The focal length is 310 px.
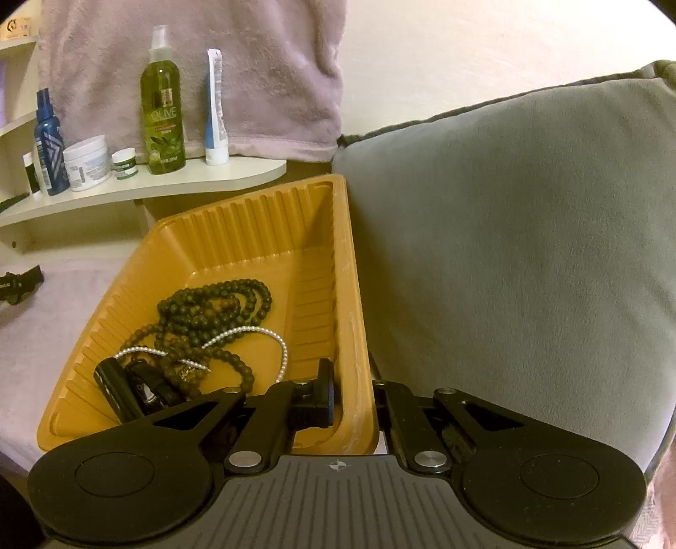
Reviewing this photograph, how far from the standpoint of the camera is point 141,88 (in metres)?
0.244

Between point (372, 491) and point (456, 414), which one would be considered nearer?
point (372, 491)

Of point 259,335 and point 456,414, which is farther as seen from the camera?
point 259,335

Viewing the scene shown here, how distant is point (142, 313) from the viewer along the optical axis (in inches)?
9.61

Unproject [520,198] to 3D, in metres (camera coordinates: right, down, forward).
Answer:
(0.096, -0.050, 0.141)

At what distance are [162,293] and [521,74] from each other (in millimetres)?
562

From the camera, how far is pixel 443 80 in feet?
1.140

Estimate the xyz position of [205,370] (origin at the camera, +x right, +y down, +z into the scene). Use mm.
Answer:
(-99, 57, 218)

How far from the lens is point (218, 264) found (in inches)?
12.71

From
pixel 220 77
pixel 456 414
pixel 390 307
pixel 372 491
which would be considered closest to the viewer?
pixel 372 491

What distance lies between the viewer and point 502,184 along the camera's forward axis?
15.0cm

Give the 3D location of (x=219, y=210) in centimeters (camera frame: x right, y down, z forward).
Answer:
(-11.9, -8.4, 29.8)

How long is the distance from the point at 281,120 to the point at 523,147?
0.282 meters

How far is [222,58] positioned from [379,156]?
22.1 cm

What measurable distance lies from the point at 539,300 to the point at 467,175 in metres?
0.086

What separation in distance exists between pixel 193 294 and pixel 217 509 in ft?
0.864

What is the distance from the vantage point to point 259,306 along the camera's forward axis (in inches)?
10.41

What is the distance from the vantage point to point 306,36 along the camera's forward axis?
0.263 meters

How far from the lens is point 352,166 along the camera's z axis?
28.6cm

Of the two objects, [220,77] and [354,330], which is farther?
[220,77]

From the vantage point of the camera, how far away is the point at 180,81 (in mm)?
257

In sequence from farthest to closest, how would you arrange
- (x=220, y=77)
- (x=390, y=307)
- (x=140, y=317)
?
(x=220, y=77) > (x=140, y=317) > (x=390, y=307)

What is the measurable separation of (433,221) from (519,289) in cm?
7.0
